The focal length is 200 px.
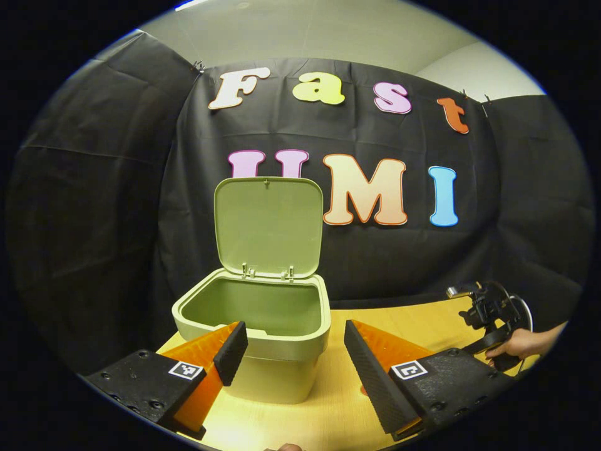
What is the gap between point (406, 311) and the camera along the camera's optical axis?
576 mm

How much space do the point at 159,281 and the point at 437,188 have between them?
1.293m

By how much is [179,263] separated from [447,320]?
3.662ft

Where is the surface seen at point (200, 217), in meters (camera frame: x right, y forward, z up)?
(-0.417, 0.745, 0.038)

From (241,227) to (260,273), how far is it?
103mm

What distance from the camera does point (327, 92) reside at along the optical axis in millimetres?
640

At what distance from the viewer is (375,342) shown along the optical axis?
0.310 feet

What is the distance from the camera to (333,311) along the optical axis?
63.0 centimetres

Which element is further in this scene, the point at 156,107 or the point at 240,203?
the point at 156,107

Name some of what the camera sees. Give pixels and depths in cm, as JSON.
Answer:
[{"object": "green bin", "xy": [257, 341], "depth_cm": 17.0}]

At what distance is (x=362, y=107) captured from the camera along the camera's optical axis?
0.644m

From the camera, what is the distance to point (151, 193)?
0.624m

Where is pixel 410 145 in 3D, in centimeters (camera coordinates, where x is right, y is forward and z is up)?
(44.7, 65.0, 37.3)

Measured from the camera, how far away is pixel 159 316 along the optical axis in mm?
653

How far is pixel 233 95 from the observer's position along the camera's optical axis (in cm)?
64.8

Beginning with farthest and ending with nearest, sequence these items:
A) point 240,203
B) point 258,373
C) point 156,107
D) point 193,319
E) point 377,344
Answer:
point 156,107, point 240,203, point 193,319, point 258,373, point 377,344

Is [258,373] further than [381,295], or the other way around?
[381,295]

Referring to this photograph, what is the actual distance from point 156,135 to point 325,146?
2.261 feet
